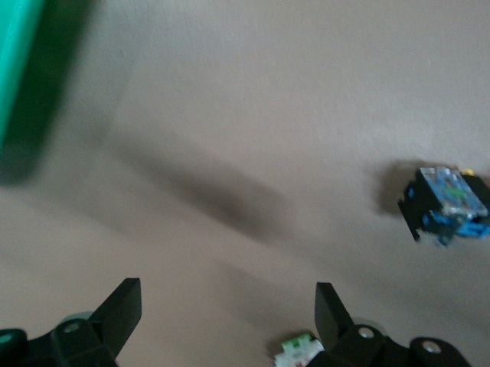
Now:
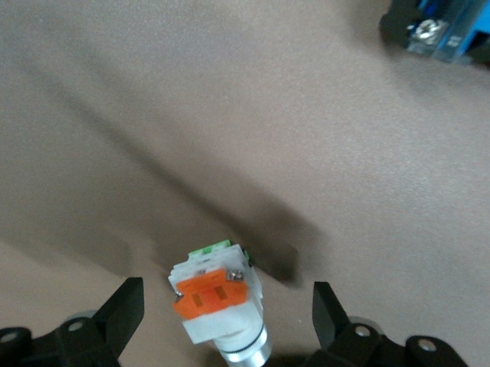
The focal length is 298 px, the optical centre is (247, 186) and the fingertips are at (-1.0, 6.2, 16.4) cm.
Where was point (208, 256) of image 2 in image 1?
[299, 349]
